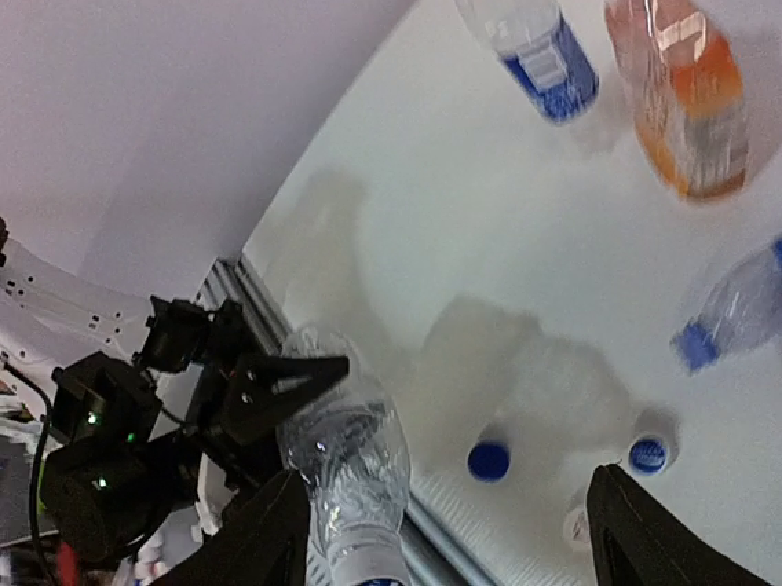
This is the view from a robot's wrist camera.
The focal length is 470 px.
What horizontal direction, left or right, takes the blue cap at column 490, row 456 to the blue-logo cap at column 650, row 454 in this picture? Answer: right
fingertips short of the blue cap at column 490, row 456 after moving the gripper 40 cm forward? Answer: nope
